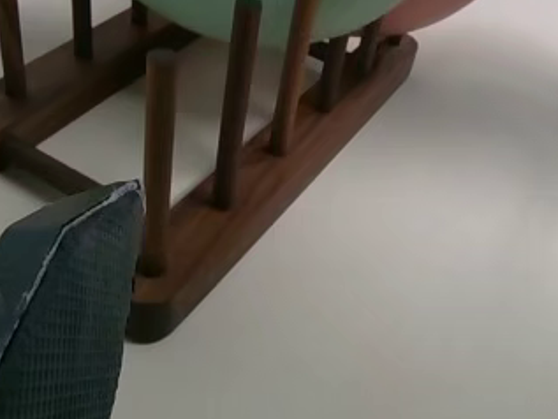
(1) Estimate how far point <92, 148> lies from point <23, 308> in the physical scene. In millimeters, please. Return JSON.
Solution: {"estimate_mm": 221}
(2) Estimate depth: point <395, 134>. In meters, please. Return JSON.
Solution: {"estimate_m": 0.317}
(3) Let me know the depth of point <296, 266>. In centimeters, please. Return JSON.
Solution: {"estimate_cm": 25.2}
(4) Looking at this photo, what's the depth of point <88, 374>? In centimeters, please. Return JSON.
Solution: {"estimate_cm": 8.0}
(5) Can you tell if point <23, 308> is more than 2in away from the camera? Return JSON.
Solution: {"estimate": true}
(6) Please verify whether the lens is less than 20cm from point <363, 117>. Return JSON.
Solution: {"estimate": false}
